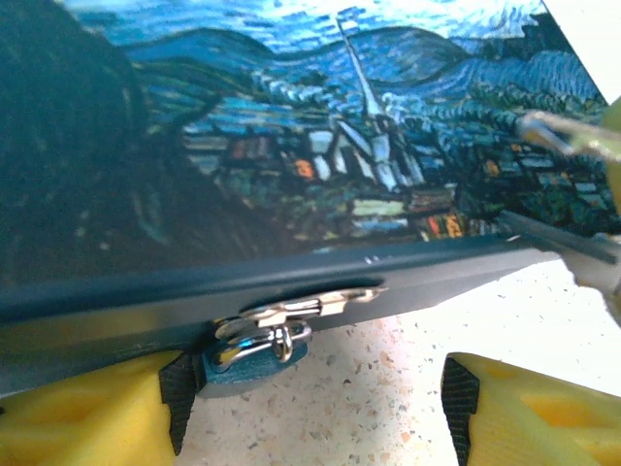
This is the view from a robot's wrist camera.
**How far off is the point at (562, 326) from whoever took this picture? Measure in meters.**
0.160 m

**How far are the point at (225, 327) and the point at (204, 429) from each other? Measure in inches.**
1.6 in

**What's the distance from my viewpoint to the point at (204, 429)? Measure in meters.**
0.098 m

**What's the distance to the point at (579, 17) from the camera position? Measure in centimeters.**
32.6 cm

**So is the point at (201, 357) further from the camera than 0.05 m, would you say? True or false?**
True

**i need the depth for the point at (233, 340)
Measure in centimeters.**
8.3 cm

